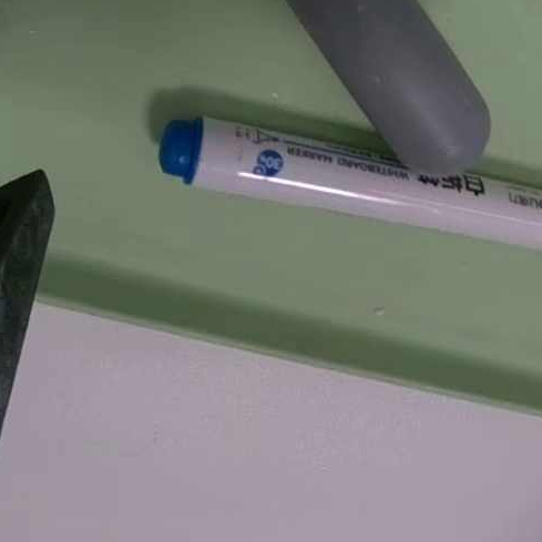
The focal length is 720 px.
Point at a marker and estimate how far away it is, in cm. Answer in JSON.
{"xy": [243, 160], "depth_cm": 16.0}
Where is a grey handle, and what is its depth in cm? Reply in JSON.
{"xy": [356, 8], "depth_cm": 14.5}
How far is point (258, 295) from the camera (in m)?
0.198
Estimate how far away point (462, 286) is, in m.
0.207
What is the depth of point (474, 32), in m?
0.171
